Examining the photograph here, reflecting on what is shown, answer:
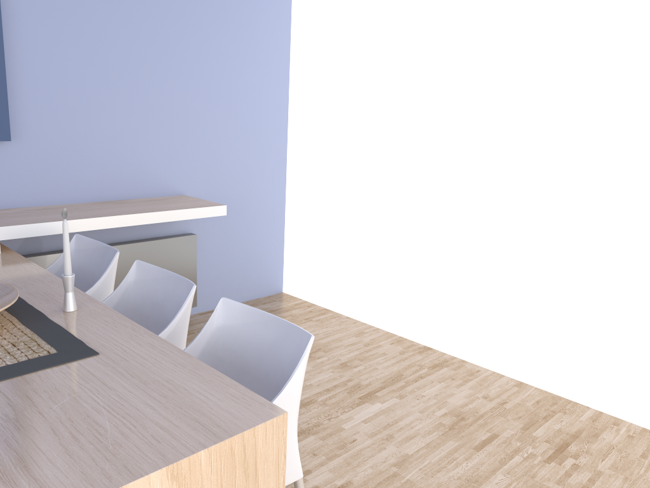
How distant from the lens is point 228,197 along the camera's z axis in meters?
3.95

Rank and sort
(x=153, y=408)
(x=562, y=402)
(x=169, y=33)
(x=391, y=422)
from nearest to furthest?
(x=153, y=408)
(x=391, y=422)
(x=562, y=402)
(x=169, y=33)

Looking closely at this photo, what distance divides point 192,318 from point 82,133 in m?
1.40

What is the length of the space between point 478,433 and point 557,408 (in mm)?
533

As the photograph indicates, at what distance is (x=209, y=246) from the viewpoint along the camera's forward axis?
391 cm

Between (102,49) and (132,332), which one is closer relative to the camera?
(132,332)

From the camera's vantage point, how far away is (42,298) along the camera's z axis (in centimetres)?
199

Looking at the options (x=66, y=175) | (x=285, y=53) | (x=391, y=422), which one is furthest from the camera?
(x=285, y=53)

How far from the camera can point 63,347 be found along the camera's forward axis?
159cm

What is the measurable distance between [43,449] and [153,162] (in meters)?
2.59

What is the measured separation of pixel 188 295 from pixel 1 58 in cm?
172

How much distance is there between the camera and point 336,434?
2535 mm

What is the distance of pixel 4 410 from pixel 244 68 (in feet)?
9.90

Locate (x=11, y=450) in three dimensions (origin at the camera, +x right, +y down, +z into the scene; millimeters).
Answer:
(-624, 411, 1119)

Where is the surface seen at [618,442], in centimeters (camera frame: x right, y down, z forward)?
(134, 91, 258)

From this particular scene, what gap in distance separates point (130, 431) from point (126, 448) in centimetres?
6

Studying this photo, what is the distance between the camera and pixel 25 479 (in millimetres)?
1038

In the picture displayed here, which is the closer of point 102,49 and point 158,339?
point 158,339

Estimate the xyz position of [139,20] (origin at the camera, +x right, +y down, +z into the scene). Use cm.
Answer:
(-107, -129, 326)

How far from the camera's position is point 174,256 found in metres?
3.63

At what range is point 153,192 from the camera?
3.53 m

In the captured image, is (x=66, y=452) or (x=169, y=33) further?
(x=169, y=33)

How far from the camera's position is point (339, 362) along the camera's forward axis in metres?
3.27
